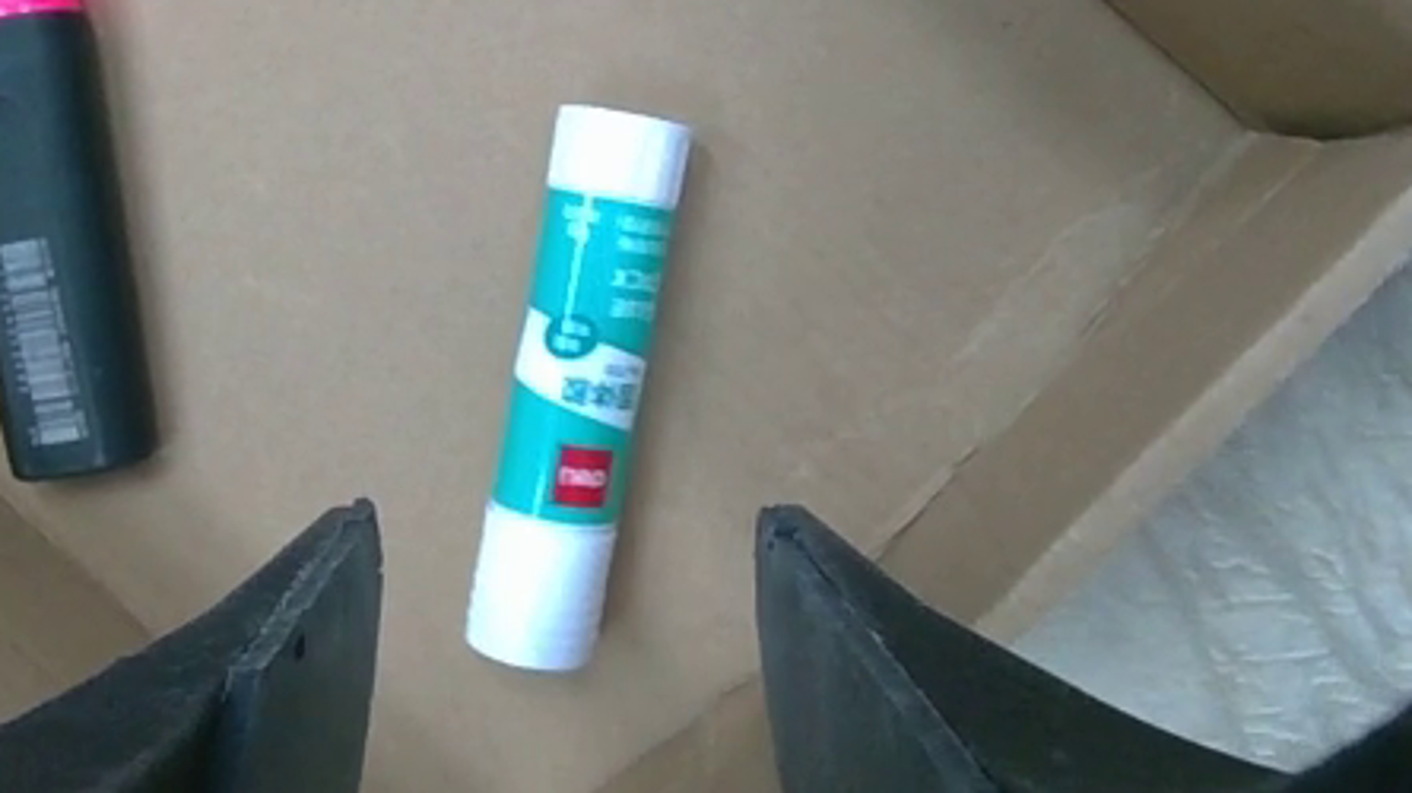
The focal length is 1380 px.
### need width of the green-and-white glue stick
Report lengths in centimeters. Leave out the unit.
1.8

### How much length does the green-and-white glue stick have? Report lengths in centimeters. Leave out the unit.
8.1

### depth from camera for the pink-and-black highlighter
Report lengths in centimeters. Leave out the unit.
21.3

